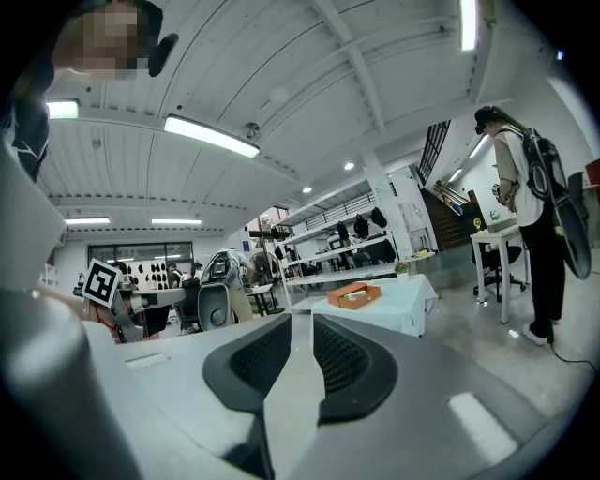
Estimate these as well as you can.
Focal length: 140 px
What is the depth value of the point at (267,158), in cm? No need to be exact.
227cm
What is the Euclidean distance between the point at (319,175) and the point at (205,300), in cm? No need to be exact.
277cm
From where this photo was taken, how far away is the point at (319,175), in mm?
2696mm
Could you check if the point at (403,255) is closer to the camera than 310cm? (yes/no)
Yes
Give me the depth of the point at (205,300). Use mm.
1169mm
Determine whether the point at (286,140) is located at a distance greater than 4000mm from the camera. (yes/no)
No
